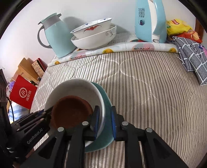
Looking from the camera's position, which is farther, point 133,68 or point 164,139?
point 133,68

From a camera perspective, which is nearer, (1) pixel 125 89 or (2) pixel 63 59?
(1) pixel 125 89

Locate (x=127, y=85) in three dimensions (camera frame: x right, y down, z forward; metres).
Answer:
(0.054, -0.005, 0.188)

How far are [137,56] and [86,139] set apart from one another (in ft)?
0.830

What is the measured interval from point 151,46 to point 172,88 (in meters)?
0.153

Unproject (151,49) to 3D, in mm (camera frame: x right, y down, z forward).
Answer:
(155, -130, 214)

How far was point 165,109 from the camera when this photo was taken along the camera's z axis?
0.135m

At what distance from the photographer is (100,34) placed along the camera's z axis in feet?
0.685

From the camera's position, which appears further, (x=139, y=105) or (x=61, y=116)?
(x=139, y=105)

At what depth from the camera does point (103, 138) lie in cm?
10.8

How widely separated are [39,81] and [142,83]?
0.729 meters

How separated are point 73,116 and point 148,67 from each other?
21.8cm

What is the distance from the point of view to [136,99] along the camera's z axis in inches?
6.50

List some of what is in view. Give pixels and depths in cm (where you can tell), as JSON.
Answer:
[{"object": "white bowl", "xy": [77, 87], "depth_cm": 13.3}, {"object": "teal plate", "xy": [103, 98]}, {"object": "pale blue thermos jug", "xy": [55, 35], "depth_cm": 24.5}, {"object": "grey checked cloth", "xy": [191, 57]}, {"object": "small brown bowl", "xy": [70, 112], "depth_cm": 11.7}, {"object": "blue electric kettle", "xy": [150, 19]}]

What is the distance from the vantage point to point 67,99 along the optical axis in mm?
118

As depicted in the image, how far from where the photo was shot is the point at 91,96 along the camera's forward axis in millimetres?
128

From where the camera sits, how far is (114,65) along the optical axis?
23.1cm

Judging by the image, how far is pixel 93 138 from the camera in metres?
0.064
